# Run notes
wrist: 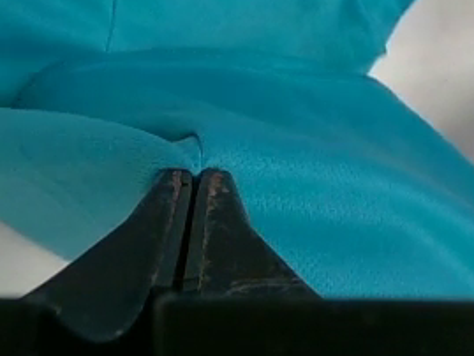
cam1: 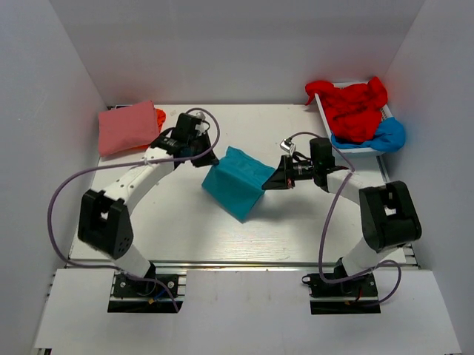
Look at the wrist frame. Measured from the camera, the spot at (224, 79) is 11.5 inches away.
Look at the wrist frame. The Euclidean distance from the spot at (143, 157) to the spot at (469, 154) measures 11.5 inches.
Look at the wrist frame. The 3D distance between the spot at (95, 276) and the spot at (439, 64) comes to 12.9 inches.
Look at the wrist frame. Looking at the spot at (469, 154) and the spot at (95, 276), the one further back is the spot at (469, 154).
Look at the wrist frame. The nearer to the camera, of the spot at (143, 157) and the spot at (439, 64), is the spot at (143, 157).
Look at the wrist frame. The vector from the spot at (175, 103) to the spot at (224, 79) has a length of 1.2 inches.
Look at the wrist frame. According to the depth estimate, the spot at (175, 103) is 10.7 inches from the camera.
